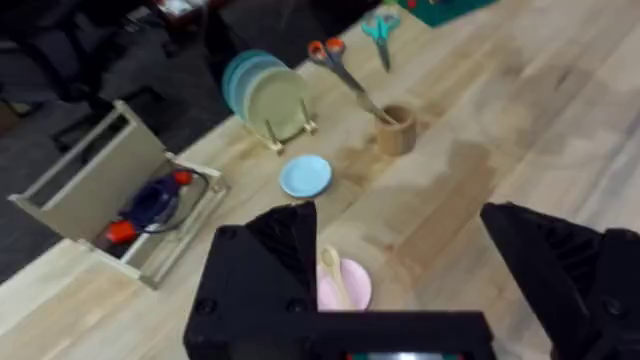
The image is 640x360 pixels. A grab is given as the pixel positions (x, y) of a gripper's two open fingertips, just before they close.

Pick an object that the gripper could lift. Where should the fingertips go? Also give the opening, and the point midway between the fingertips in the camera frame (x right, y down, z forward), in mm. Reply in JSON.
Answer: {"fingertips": [[365, 122], [419, 122]], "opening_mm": 79, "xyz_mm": [111, -91, 542]}

